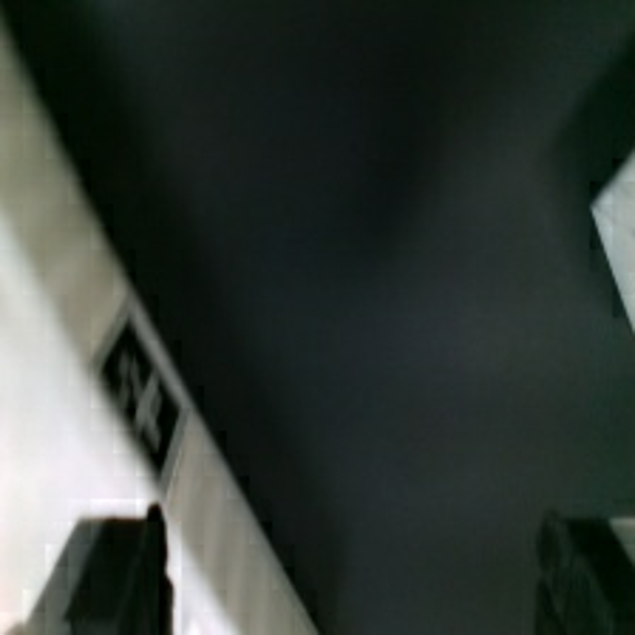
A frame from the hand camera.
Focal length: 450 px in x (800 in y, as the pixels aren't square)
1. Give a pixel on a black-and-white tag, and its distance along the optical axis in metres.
<143, 398>, 0.126 m
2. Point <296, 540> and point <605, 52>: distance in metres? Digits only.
0.121
